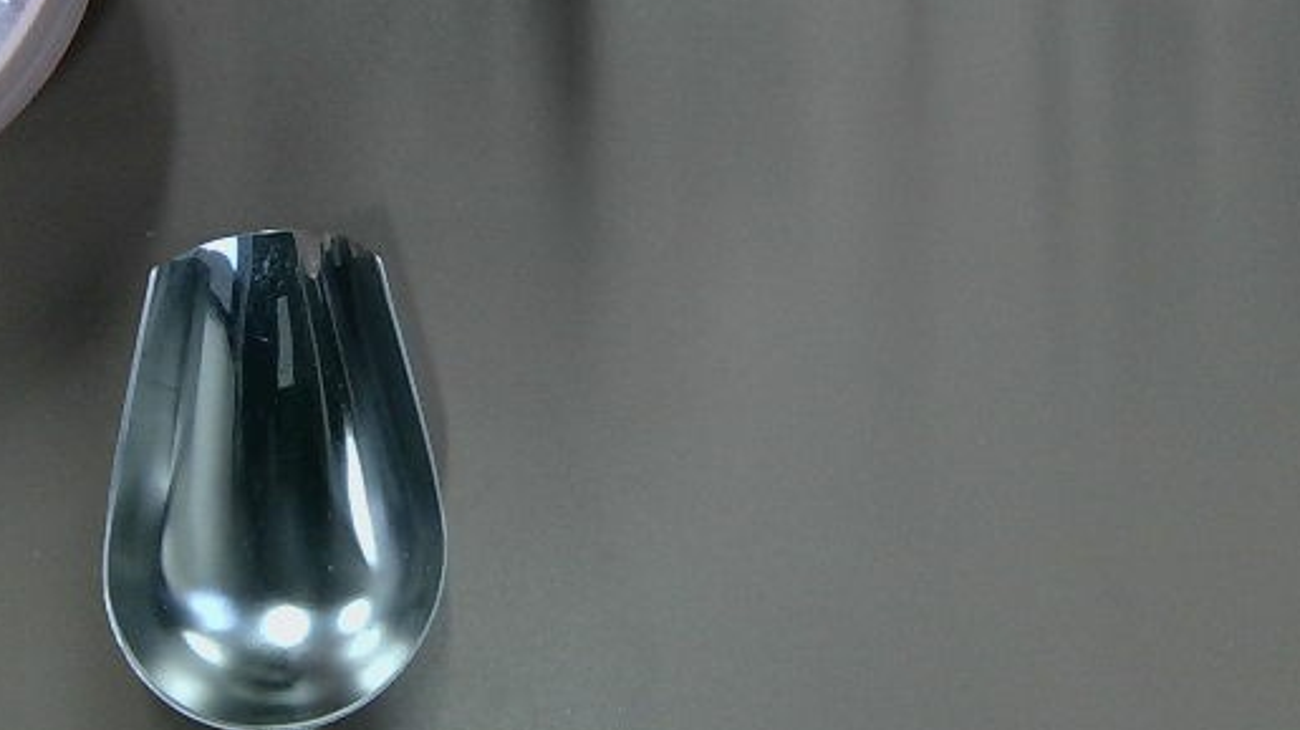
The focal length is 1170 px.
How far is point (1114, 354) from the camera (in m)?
0.384
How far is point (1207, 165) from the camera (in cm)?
38.5
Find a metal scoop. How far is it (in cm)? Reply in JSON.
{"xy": [276, 511], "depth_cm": 35.0}
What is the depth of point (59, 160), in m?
0.377
